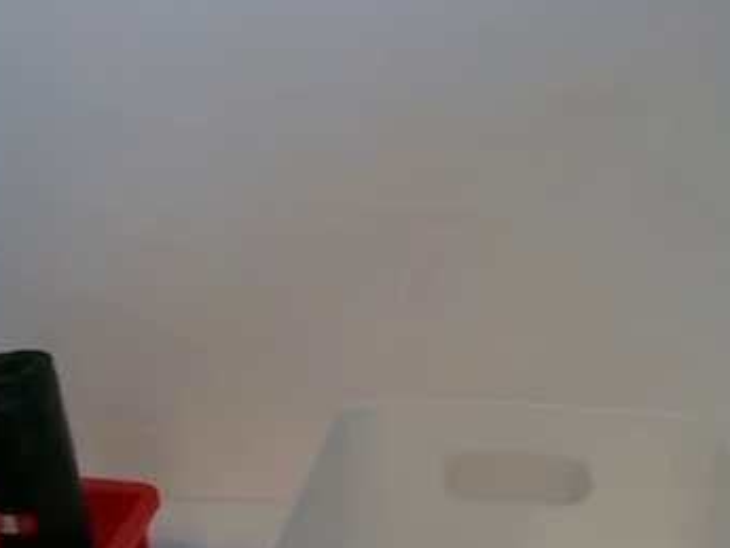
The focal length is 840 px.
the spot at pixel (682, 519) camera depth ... 406 millimeters.
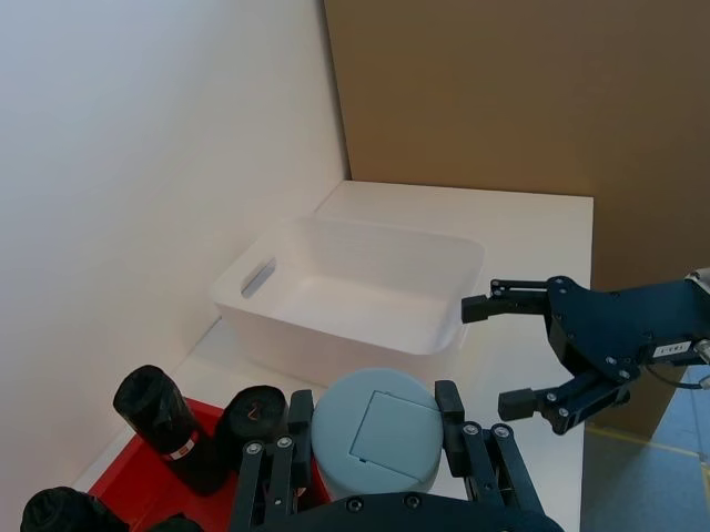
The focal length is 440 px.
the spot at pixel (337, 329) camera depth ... 602 millimeters.
